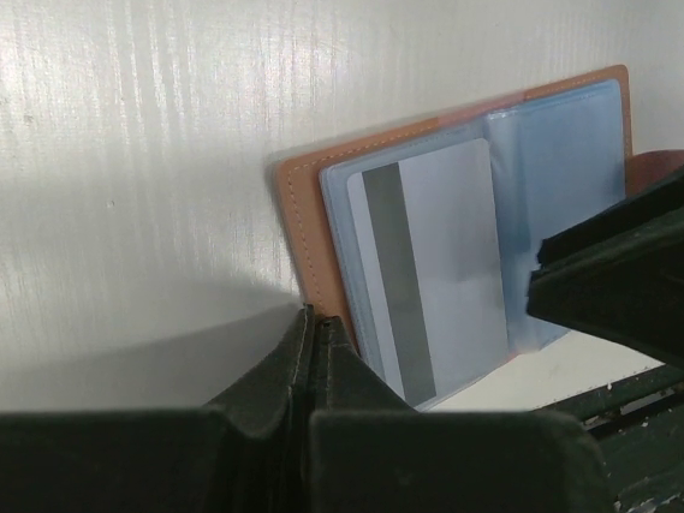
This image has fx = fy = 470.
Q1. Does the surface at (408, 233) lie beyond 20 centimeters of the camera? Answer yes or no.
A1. no

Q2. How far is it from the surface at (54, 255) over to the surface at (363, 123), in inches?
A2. Approximately 3.6 inches.

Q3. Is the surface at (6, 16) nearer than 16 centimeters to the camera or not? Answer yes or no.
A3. yes

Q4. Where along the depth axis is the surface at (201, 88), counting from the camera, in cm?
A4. It's 12.3 centimeters away.

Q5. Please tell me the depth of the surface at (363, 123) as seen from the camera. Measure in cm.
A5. About 14.6 centimeters from the camera.

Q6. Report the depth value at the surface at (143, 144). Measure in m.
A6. Looks like 0.119 meters.

